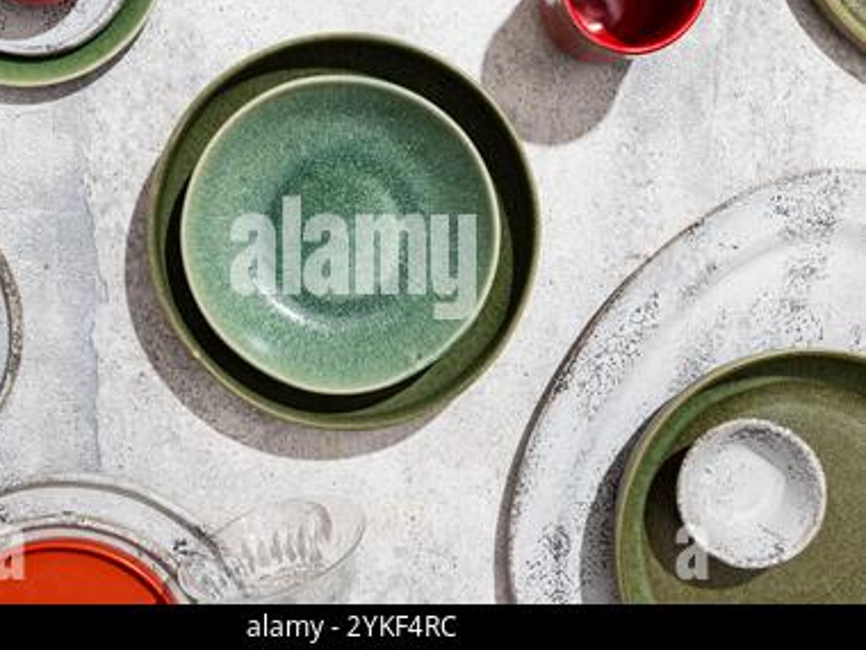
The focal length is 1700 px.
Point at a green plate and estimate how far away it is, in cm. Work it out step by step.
Location: (495, 163)
Endpoints: (263, 53), (436, 409)
Apparent size = sqrt((436 - 263)^2 + (409 - 53)^2) = 396 px
Physical size ≈ 25.8 cm
Distance from the camera = focal length * physical size / apparent size = 1700 * 25.8 / 396 = 110.8 cm
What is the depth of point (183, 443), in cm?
113.2
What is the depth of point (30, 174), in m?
1.127
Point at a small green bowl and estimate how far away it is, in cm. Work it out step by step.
Location: (342, 263)
Endpoints: (299, 386), (381, 80)
Apparent size = sqrt((381 - 299)^2 + (386 - 80)^2) = 317 px
Physical size ≈ 20.7 cm
Distance from the camera = focal length * physical size / apparent size = 1700 * 20.7 / 317 = 111.0 cm
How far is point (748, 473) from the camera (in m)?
1.115
